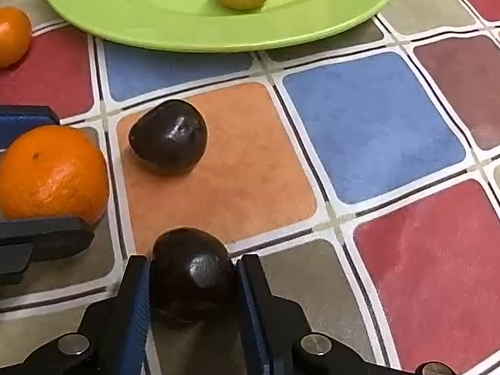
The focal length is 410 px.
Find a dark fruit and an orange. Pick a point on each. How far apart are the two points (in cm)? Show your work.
Dark fruit: at (170, 137), depth ≈ 14.4 cm
Orange: at (52, 173), depth ≈ 12.3 cm
Difference in the image plane ≈ 3.8 cm
Depth difference = 14.4 − 12.3 = 2.1 cm
Total distance = √(difference in the image plane² + depth difference²) = √(3.8² + 2.1²) = 4.3 cm
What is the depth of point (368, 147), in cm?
15.7
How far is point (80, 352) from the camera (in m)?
0.07
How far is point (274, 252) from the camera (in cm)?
13.8
